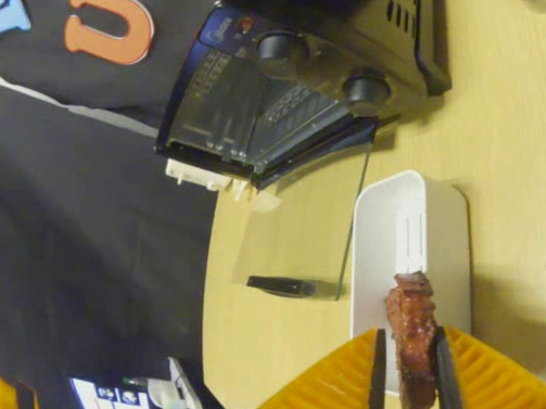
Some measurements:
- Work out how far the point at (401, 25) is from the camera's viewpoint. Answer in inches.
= 9.4
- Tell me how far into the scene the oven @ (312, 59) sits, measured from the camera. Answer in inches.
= 9.0
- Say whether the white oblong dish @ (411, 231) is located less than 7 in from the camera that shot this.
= no
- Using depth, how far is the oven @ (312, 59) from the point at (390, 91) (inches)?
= 2.7
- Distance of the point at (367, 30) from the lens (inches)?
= 8.6
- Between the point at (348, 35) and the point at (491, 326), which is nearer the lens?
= point at (491, 326)
